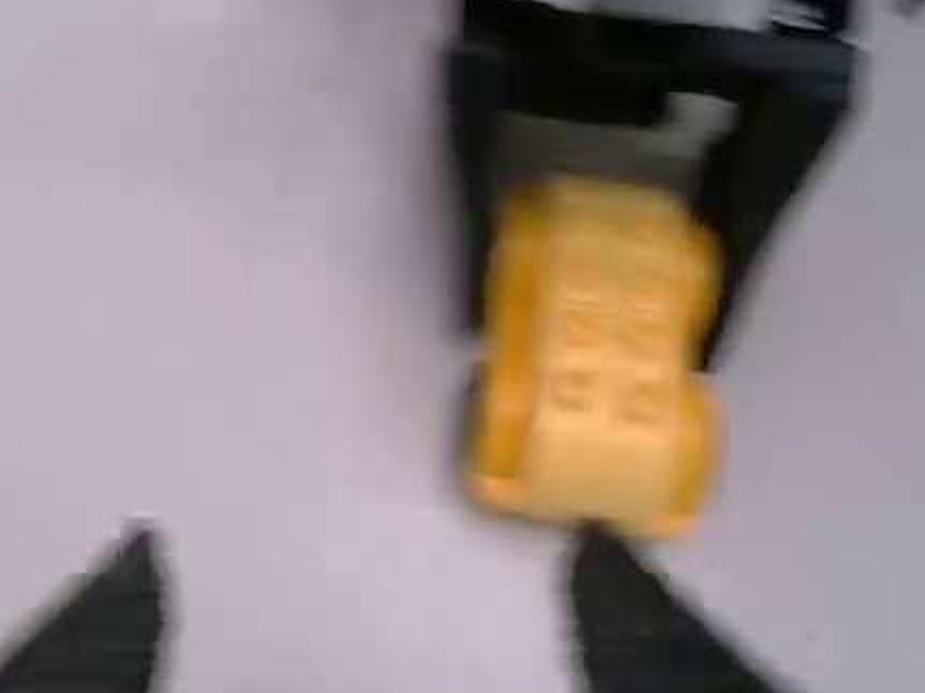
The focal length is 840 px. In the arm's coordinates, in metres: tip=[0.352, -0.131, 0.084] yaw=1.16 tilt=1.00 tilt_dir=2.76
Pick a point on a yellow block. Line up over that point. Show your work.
Yellow block: at (595, 419)
Where the gripper would land: (376, 679)
Error right in the image ≈ 0.052 m
Error up in the image ≈ 0.050 m
Image right, in the arm's axes = (cos(yaw), sin(yaw)) = (cos(1.16), sin(1.16)) = (0.399, 0.917)
Image up, in the arm's axes = (-sin(yaw), cos(yaw)) = (-0.917, 0.399)
Move = error right × image right + error up × image up = 0.052 × (0.399, 0.917) + 0.050 × (-0.917, 0.399) = (-0.025, 0.068) m
New position = tip + move = (0.352, -0.131) + (-0.025, 0.068) = (0.327, -0.063) m
Length of the move = √((-0.025)² + 0.068²) = 0.072 m
Lined up before moving (within 0.02 m)? 0.072 ≥ 0.02, so no
